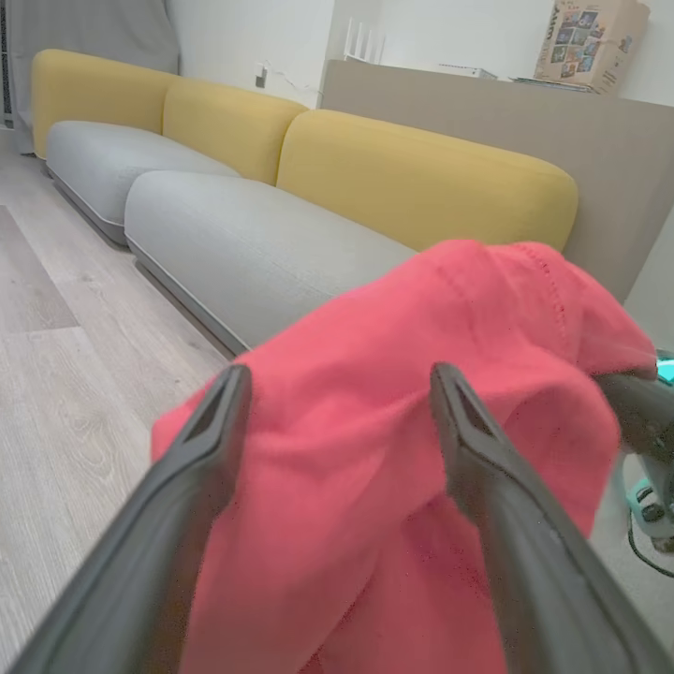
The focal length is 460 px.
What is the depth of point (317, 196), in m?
1.73
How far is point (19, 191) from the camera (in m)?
2.12
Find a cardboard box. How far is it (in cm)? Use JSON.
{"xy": [592, 42], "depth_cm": 136.2}
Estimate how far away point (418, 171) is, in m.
1.39
